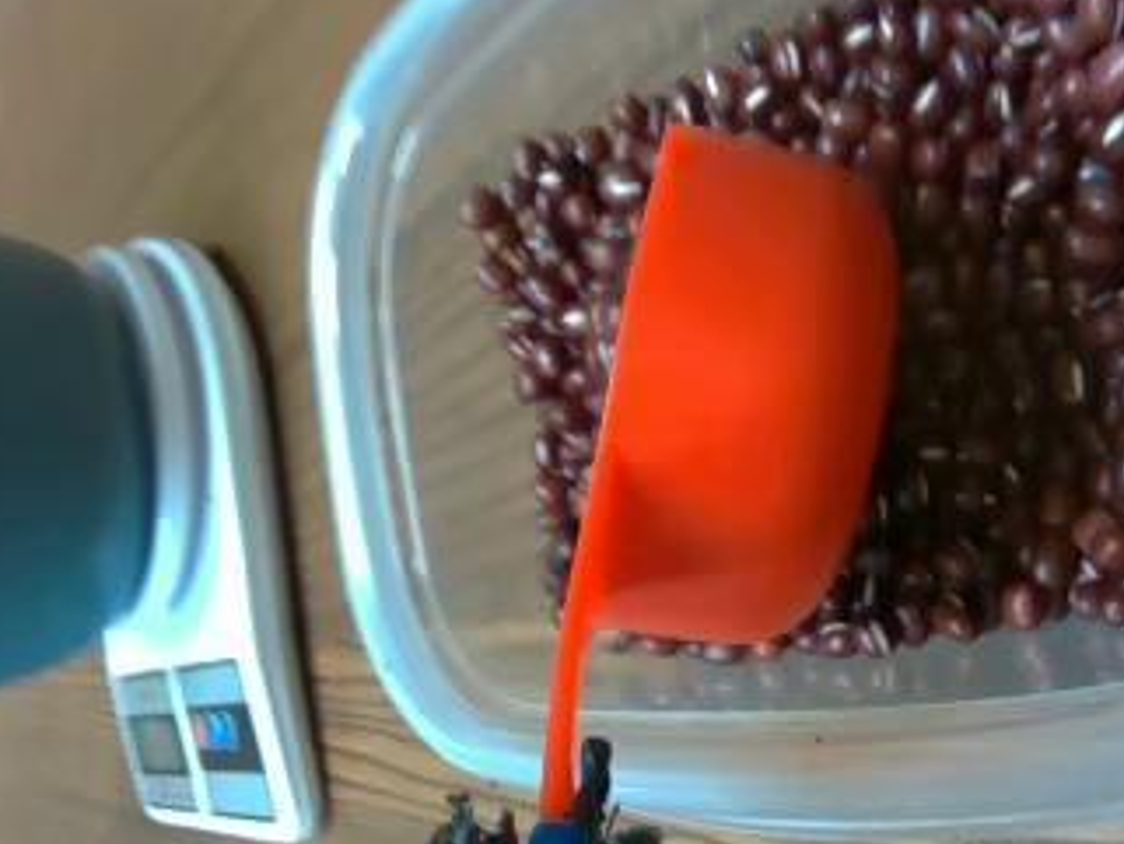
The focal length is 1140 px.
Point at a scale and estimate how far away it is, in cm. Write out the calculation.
Pixel: (197, 649)
Endpoints: (147, 238), (227, 832)
Size in the image = sqrt((227 - 147)^2 + (832 - 238)^2) = 599 px
Real size ≈ 21.2 cm
Depth = focal length * real size / size in the image = 1140 * 21.2 / 599 = 40.3 cm
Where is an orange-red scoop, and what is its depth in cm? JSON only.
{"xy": [758, 302], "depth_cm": 12.5}
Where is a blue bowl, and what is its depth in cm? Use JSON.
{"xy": [5, 358], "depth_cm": 32.9}
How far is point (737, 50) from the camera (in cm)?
16.9
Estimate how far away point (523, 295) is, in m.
0.201
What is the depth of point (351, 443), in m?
0.189
